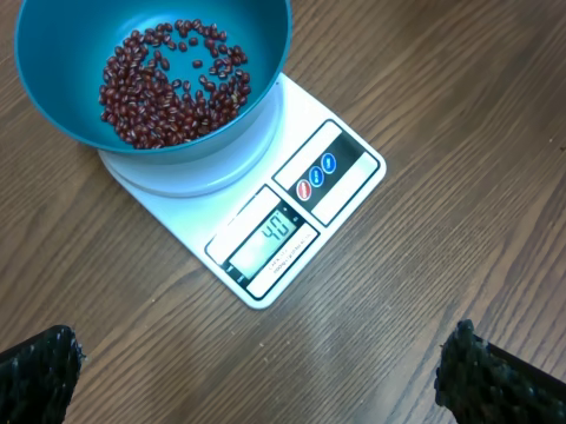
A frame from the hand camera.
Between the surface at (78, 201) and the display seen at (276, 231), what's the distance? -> Best guess: 6.4 in.
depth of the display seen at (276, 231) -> I'd estimate 11.0 in.
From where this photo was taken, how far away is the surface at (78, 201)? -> About 11.8 in from the camera.
